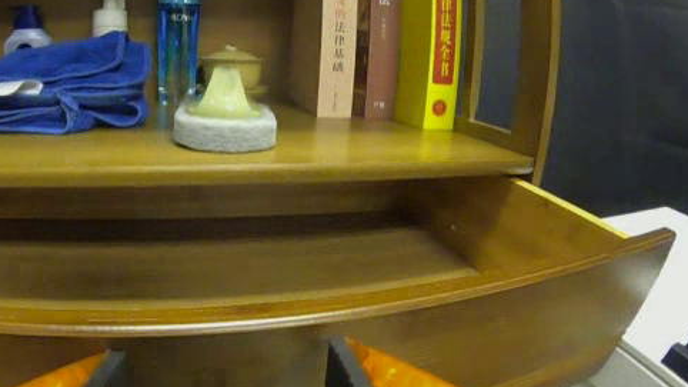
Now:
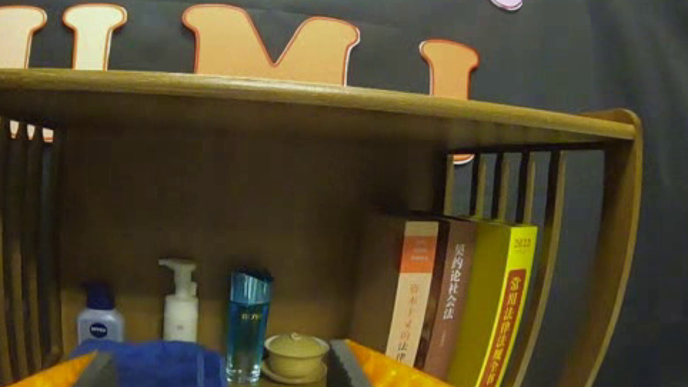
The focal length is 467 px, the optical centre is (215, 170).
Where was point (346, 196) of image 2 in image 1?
out of view
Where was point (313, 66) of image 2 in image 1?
out of view
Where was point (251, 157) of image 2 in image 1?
out of view
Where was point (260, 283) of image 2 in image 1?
out of view
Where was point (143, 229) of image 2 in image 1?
out of view
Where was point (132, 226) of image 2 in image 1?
out of view
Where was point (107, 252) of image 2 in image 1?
out of view
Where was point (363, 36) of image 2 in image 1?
out of view
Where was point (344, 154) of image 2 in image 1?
out of view
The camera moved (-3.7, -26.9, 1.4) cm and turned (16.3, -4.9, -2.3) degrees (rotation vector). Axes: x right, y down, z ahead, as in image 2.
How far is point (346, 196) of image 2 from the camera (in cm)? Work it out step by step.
Same point in image 1: out of view, so can't triangulate
Estimated depth ≈ 65.7 cm
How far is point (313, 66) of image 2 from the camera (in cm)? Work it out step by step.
Same point in image 1: out of view, so can't triangulate
Estimated depth ≈ 90.5 cm
